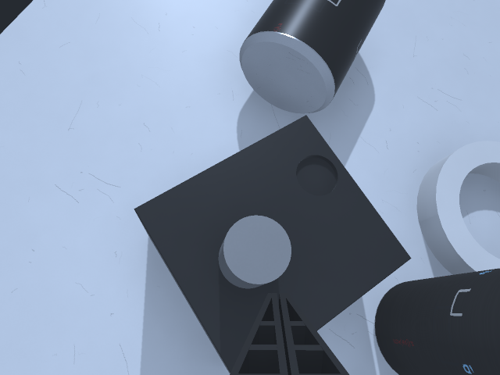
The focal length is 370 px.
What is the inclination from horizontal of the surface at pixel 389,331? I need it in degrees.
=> 90
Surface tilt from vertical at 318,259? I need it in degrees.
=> 90
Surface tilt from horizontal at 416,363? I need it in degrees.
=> 90
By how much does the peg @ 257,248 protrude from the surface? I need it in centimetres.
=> 3.0
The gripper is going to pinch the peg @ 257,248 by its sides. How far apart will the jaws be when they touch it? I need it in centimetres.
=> 2.9
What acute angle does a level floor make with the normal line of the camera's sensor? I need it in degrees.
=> 70
